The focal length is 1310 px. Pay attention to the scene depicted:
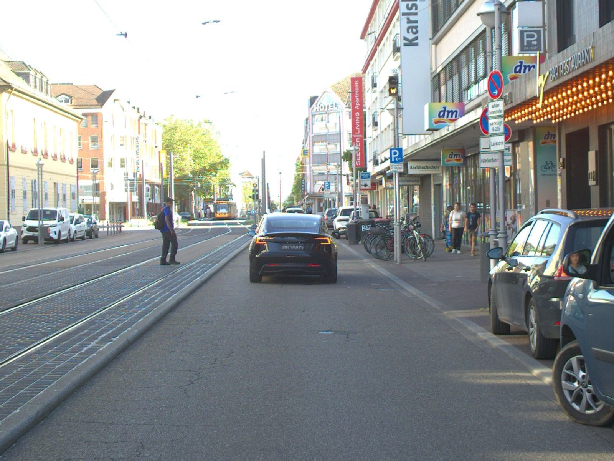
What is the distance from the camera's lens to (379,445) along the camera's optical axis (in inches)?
337

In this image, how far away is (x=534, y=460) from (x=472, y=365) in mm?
4849

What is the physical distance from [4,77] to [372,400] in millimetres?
69243

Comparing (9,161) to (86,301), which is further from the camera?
(9,161)

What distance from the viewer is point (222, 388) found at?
439 inches

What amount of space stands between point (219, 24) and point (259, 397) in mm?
21210

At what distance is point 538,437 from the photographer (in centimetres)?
888

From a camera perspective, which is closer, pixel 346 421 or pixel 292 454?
pixel 292 454

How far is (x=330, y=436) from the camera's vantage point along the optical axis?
29.2 feet

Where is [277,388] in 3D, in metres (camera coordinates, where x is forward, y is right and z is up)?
(11.27, -0.25, -1.34)

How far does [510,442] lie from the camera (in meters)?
8.75

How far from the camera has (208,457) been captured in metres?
8.08

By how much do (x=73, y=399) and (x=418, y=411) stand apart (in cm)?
270

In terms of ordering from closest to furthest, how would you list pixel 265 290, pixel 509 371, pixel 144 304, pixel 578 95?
pixel 509 371
pixel 144 304
pixel 578 95
pixel 265 290

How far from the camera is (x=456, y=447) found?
28.0ft

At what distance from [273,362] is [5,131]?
66.4 metres

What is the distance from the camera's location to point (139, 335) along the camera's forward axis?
14972 millimetres

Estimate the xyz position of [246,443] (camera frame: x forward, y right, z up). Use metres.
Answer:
(8.61, -0.40, -1.39)

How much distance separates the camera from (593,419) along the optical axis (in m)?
9.25

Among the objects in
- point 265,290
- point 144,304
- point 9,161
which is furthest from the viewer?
point 9,161

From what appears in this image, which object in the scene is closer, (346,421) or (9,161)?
(346,421)

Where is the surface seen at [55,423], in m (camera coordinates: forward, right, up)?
(9.41, -1.80, -1.37)

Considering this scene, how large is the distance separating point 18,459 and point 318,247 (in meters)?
18.3
